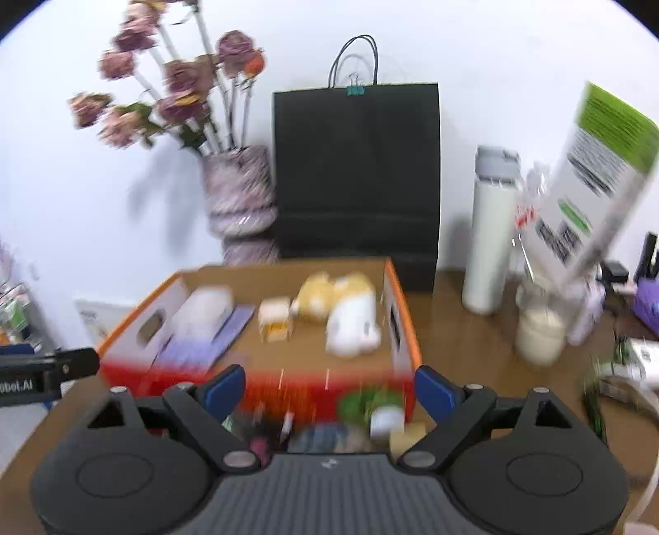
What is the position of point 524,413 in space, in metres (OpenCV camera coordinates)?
(0.054, 0.033, 0.069)

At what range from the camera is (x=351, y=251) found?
0.476 meters

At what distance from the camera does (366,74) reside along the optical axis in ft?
1.392

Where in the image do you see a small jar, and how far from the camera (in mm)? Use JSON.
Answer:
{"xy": [540, 333], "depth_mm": 285}

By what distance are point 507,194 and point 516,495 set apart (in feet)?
1.259

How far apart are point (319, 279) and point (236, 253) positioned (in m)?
0.196

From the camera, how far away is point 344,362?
0.339 meters

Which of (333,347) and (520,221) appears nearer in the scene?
(333,347)

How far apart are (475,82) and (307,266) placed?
433 millimetres

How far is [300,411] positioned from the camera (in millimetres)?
247

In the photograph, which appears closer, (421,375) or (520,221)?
(421,375)

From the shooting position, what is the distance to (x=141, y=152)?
0.573 m

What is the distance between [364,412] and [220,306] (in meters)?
0.258

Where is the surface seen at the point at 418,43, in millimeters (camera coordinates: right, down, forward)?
(150, -435, 375)

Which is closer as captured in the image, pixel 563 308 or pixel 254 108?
pixel 563 308

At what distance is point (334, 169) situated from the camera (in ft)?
1.387

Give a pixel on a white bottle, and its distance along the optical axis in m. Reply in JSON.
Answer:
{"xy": [487, 243], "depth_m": 0.368}

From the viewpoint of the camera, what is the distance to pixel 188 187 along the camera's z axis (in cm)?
59.8

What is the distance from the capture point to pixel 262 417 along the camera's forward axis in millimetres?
240
